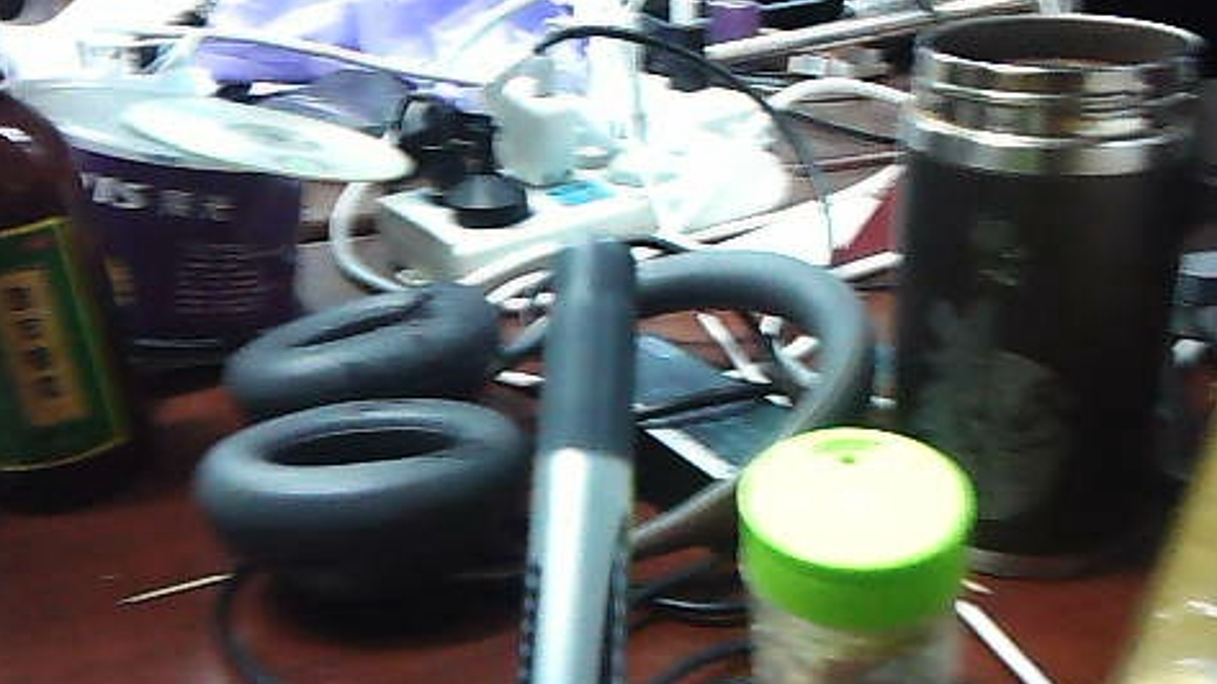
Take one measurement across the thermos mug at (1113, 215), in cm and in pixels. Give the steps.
Physical size ≈ 15.9 cm
Opposite edges: (1100, 551), (1122, 19)
Apparent size = √((1122 - 1100)² + (551 - 19)²) = 532 px
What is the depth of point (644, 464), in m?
0.402
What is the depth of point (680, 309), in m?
0.476
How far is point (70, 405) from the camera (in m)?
0.406
